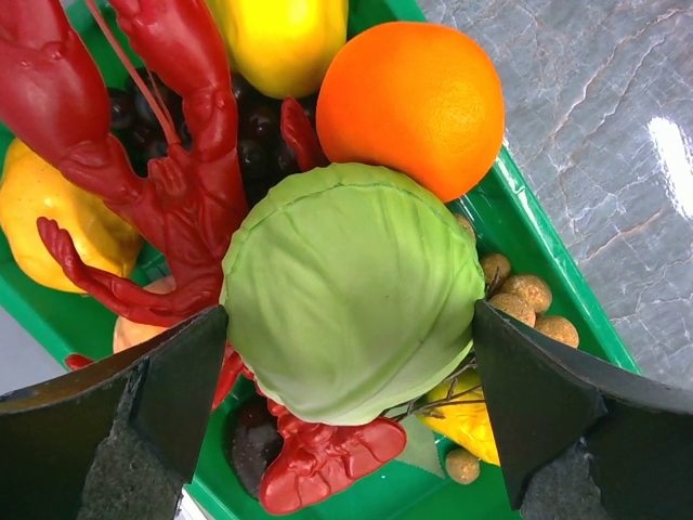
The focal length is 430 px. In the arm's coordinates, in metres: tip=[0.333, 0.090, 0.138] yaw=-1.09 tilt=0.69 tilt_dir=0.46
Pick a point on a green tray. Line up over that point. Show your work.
Green tray: at (68, 324)
Going straight down, the gripper lands at: (347, 314)
Gap right in the picture: about -0.145 m
Gap up in the picture: about -0.025 m
Picture right, in the arm's axes = (cos(yaw), sin(yaw)) = (cos(-1.09), sin(-1.09)) = (0.462, -0.887)
Picture up, in the arm's axes = (-sin(yaw), cos(yaw)) = (0.887, 0.462)
Move = gap right * picture right + gap up * picture up = -0.145 * (0.462, -0.887) + (-0.025) * (0.887, 0.462) = (-0.089, 0.117) m
Goal = tip + move = (0.333, 0.090) + (-0.089, 0.117) = (0.244, 0.207) m
Distance to move = sqrt((-0.089)^2 + 0.117^2) = 0.147 m
Lined up to begin with (within 0.02 m)? 0.147 >= 0.02, so no
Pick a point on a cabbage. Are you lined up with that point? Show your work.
Cabbage: at (352, 289)
Going straight down, the gripper lands at: (347, 314)
Gap right in the picture: about 0.002 m
Gap up in the picture: about 0.012 m
Picture right, in the arm's axes = (cos(yaw), sin(yaw)) = (cos(-1.09), sin(-1.09)) = (0.462, -0.887)
Picture up, in the arm's axes = (-sin(yaw), cos(yaw)) = (0.887, 0.462)
Move = gap right * picture right + gap up * picture up = 0.002 * (0.462, -0.887) + 0.012 * (0.887, 0.462) = (0.012, 0.004) m
Goal = tip + move = (0.333, 0.090) + (0.012, 0.004) = (0.345, 0.094) m
Distance to move = sqrt(0.012^2 + 0.004^2) = 0.013 m
Lined up (within 0.02 m)? 0.013 < 0.02, so yes
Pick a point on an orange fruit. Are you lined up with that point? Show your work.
Orange fruit: at (409, 100)
Going straight down, the gripper lands at: (347, 314)
Gap right in the picture: about 0.023 m
Gap up in the picture: about 0.075 m
Picture right, in the arm's axes = (cos(yaw), sin(yaw)) = (cos(-1.09), sin(-1.09)) = (0.462, -0.887)
Picture up, in the arm's axes = (-sin(yaw), cos(yaw)) = (0.887, 0.462)
Move = gap right * picture right + gap up * picture up = 0.023 * (0.462, -0.887) + 0.075 * (0.887, 0.462) = (0.077, 0.014) m
Goal = tip + move = (0.333, 0.090) + (0.077, 0.014) = (0.410, 0.104) m
Distance to move = sqrt(0.077^2 + 0.014^2) = 0.078 m
Lined up (within 0.02 m)? 0.078 >= 0.02, so no
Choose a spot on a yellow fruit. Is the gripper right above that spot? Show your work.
Yellow fruit: at (35, 190)
Going straight down, the gripper lands at: (347, 314)
Gap right in the picture: about -0.143 m
Gap up in the picture: about 0.044 m
Picture right, in the arm's axes = (cos(yaw), sin(yaw)) = (cos(-1.09), sin(-1.09)) = (0.462, -0.887)
Picture up, in the arm's axes = (-sin(yaw), cos(yaw)) = (0.887, 0.462)
Move = gap right * picture right + gap up * picture up = -0.143 * (0.462, -0.887) + 0.044 * (0.887, 0.462) = (-0.027, 0.147) m
Goal = tip + move = (0.333, 0.090) + (-0.027, 0.147) = (0.306, 0.237) m
Distance to move = sqrt((-0.027)^2 + 0.147^2) = 0.149 m
Lined up (within 0.02 m)? 0.149 >= 0.02, so no
